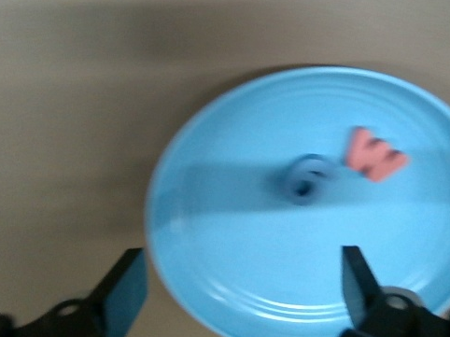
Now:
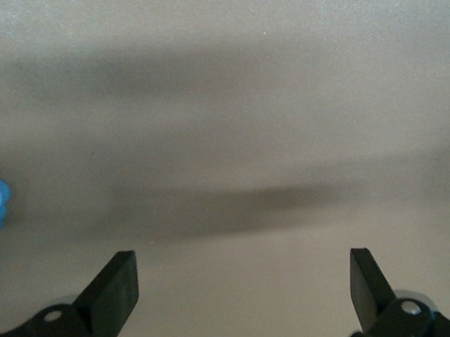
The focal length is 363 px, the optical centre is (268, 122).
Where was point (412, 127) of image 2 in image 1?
[78, 144]
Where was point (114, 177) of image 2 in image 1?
out of view
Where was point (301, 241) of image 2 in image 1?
out of view
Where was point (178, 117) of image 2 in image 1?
out of view
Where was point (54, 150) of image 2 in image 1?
out of view
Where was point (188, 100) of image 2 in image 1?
out of view
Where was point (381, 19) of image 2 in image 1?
[21, 36]
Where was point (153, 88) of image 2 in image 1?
out of view
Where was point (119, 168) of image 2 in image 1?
out of view
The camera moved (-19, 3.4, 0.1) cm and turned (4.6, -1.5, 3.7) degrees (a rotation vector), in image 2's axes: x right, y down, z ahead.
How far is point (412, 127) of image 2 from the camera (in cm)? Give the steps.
In image 1: (78, 144)
Lens distortion: small
With the camera's turn undone = (78, 144) rotated by (-4.6, 1.5, -3.7) degrees = (91, 185)
Shift in x = 91 - 412 = -321 px
Pixels from centre = 91 - 268 = -177 px
Depth = (focal length * move right - pixels from centre * move ahead) / shift = (363 * (-19) - (-177) * 0.1) / (-321) = (-6897 - (-17.7)) / (-321) = -6879.3 / (-321) = 21.4 cm
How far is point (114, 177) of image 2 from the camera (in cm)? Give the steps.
In image 1: out of view, so can't triangulate
Depth: about 22.2 cm
